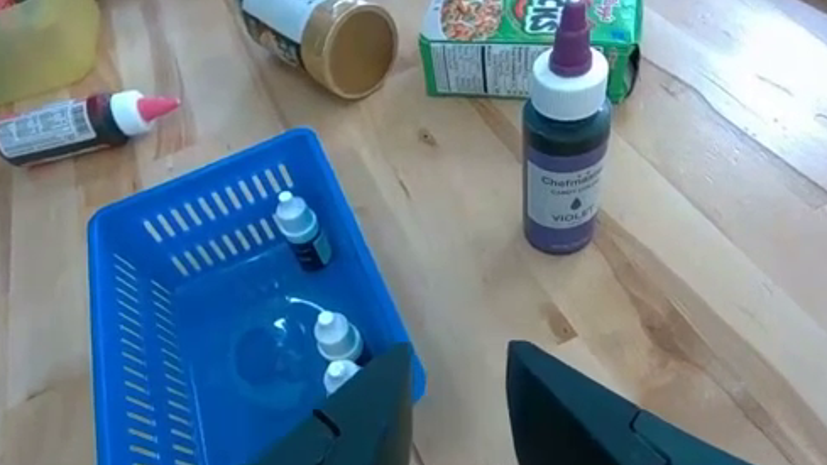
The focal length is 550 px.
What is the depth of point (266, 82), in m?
0.391
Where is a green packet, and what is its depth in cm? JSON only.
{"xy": [491, 24], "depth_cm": 31.5}
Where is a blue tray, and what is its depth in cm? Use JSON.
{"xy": [193, 264], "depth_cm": 28.7}
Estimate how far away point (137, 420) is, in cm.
21.0
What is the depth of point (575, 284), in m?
0.258
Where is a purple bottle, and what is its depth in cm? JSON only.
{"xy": [565, 110], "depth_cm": 20.2}
